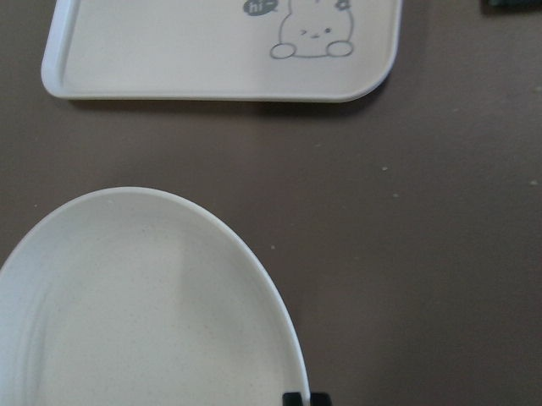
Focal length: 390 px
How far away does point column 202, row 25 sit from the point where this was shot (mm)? Approximately 312 mm.
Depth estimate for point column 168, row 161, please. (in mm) Approximately 303 mm.
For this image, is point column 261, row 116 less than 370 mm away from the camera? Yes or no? Yes.
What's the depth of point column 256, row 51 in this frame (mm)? Approximately 290 mm.
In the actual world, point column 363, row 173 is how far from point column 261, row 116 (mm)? Approximately 86 mm.
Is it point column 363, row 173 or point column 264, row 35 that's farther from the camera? Point column 264, row 35.
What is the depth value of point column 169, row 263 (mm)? Approximately 224 mm.
